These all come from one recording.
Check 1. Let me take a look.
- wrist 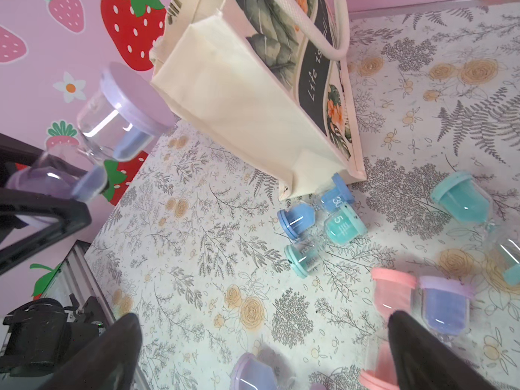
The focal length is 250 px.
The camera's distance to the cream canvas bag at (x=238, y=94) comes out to 26 cm.
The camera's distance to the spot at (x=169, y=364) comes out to 40 cm.
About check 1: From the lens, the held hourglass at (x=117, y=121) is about 13 cm away.
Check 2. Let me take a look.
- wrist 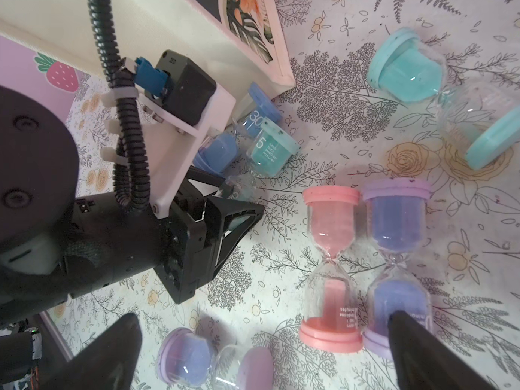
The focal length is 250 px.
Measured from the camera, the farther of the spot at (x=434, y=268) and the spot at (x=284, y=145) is the spot at (x=284, y=145).
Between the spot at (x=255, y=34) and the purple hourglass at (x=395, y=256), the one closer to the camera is the purple hourglass at (x=395, y=256).
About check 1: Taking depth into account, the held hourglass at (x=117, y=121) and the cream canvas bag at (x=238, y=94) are 15 cm apart.
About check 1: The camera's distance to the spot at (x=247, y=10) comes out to 20 cm.
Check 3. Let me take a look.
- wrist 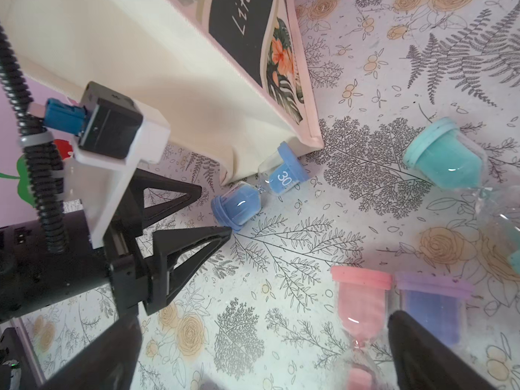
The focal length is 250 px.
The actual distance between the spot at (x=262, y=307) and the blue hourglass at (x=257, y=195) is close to 10 cm.
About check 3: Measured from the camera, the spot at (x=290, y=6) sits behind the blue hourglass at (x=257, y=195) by 9 cm.
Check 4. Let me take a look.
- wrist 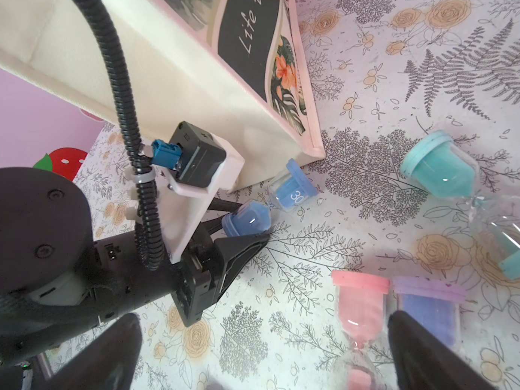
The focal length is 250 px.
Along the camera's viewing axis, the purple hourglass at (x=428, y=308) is 17 cm out.
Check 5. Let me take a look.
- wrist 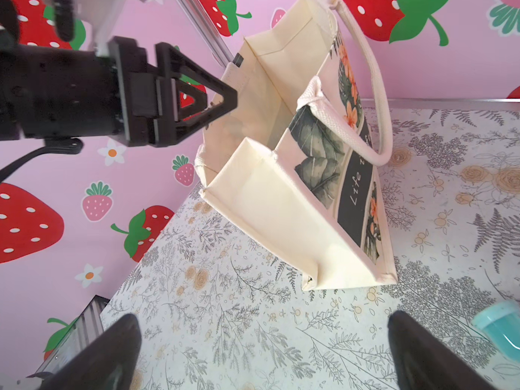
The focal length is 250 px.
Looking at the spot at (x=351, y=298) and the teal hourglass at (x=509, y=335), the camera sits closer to the teal hourglass at (x=509, y=335).
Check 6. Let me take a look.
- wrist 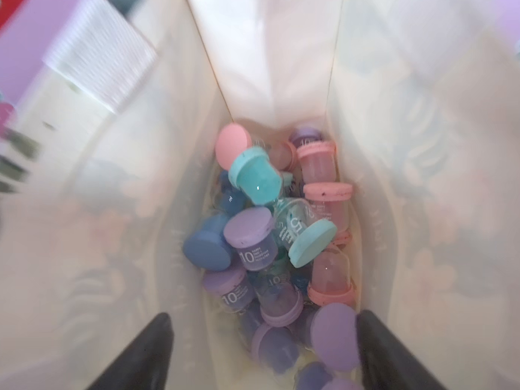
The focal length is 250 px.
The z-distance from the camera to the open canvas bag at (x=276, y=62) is 20 cm.
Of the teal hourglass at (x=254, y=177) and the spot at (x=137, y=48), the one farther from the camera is the teal hourglass at (x=254, y=177).
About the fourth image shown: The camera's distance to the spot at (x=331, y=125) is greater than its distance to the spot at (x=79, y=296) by 15 cm.
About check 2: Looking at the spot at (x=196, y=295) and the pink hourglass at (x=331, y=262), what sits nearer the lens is the pink hourglass at (x=331, y=262).
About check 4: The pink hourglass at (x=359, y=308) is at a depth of 19 cm.
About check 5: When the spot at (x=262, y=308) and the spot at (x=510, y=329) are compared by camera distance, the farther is the spot at (x=262, y=308).
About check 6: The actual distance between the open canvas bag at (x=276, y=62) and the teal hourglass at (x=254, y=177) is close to 9 cm.
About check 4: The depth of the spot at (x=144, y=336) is 33 cm.
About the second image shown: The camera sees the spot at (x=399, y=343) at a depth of 9 cm.
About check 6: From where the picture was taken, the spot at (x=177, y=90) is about 17 cm away.
